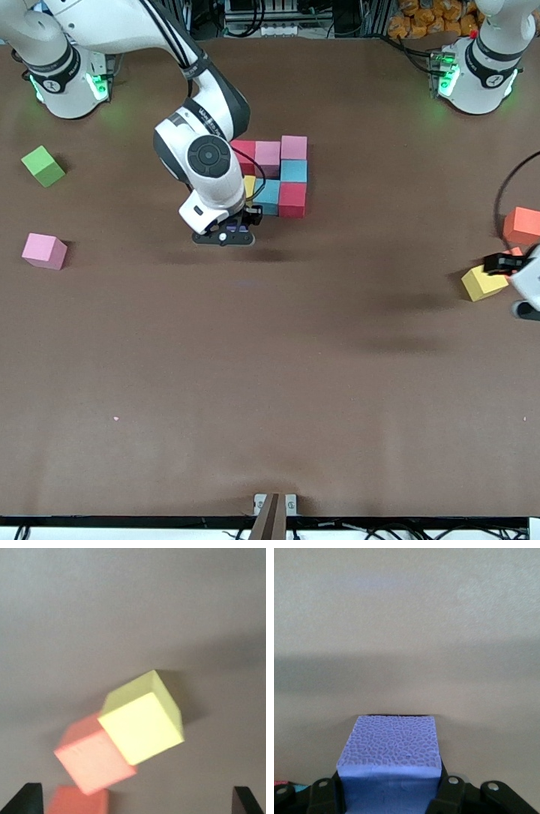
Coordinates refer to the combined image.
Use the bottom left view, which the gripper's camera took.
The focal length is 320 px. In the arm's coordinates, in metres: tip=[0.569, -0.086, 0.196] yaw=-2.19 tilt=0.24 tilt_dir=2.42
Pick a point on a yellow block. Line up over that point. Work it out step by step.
Yellow block: at (140, 717)
Going straight down, the gripper lands at: (150, 699)
Error right in the picture ≈ -0.009 m
Error up in the picture ≈ -0.018 m
Picture right, in the arm's axes = (cos(yaw), sin(yaw)) = (cos(-2.19), sin(-2.19)) = (-0.580, -0.814)
Picture up, in the arm's axes = (-sin(yaw), cos(yaw)) = (0.814, -0.580)
Move = error right × picture right + error up × picture up = -0.009 × (-0.580, -0.814) + (-0.018) × (0.814, -0.580) = (-0.009, 0.018) m
New position = tip + move = (0.569, -0.086) + (-0.009, 0.018) = (0.560, -0.068) m
Length of the move = √((-0.009)² + 0.018²) = 0.02012 m
Already lined up (within 0.02 m)? 0.02012 ≥ 0.02, so no
